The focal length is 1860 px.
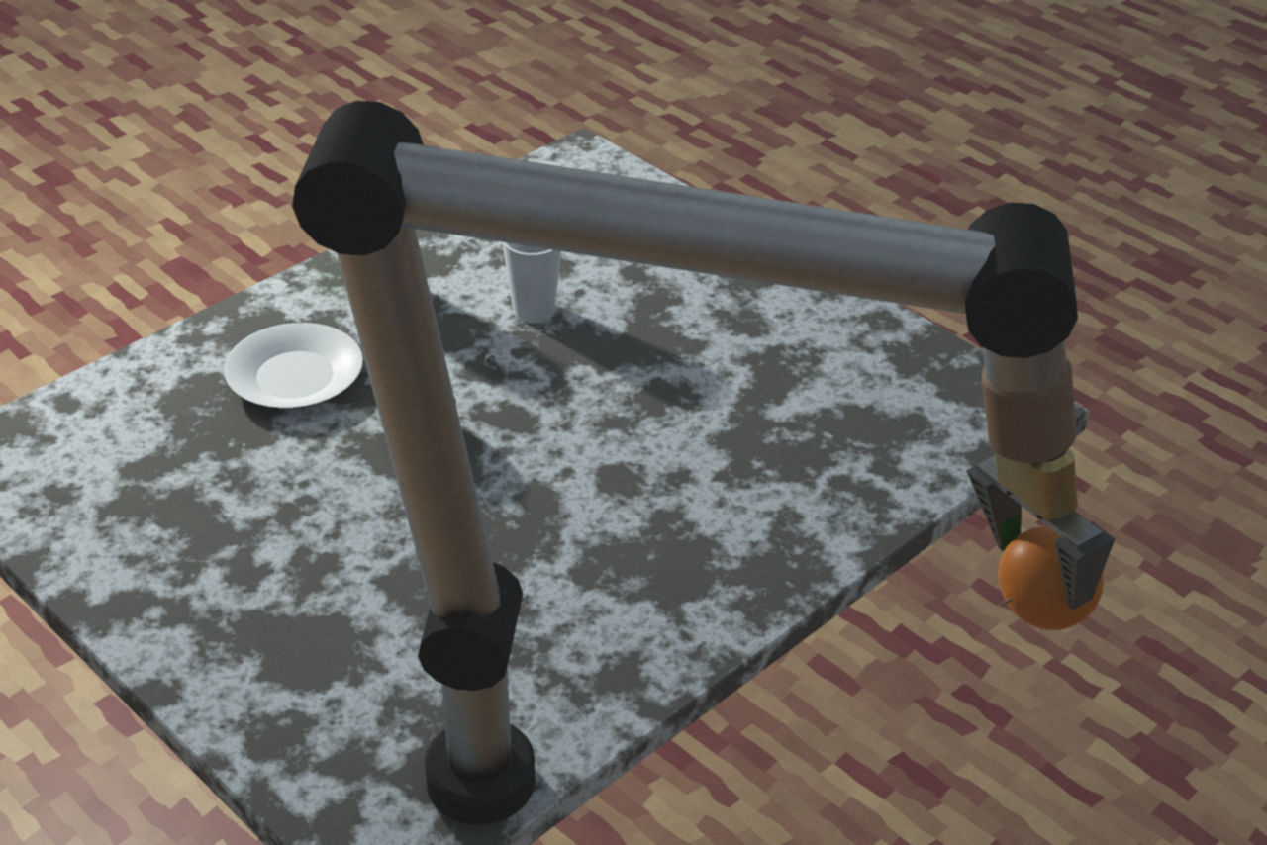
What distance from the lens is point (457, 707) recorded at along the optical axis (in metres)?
1.448

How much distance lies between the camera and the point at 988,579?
9.924 ft

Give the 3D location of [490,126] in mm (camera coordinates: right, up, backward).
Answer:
(-316, 654, -4096)

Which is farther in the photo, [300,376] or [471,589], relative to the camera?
[300,376]

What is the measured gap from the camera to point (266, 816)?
1.513 m

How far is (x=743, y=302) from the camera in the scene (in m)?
2.068

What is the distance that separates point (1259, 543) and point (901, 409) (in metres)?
1.417

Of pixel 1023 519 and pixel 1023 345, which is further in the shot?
pixel 1023 519

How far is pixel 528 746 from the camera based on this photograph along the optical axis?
1.529 metres

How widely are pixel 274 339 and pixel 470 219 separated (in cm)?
87.9

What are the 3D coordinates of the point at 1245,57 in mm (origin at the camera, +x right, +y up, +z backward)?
(1445, 861, -4382)

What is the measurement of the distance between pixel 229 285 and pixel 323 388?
1767 millimetres

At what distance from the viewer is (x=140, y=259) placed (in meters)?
3.686

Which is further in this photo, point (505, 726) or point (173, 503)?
point (173, 503)

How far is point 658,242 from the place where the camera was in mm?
1151

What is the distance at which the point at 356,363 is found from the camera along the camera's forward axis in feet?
6.384

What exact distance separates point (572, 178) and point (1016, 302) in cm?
28.4

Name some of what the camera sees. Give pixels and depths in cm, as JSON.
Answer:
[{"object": "plate", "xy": [293, 364], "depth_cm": 196.5}]
